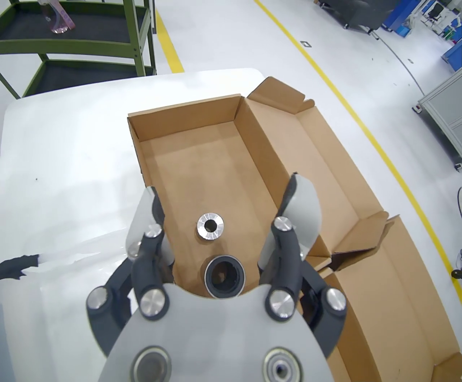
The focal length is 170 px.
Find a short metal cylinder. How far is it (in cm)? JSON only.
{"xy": [210, 226], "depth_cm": 26.6}
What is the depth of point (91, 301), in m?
0.069
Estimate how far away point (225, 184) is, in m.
0.320
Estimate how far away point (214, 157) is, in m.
0.336
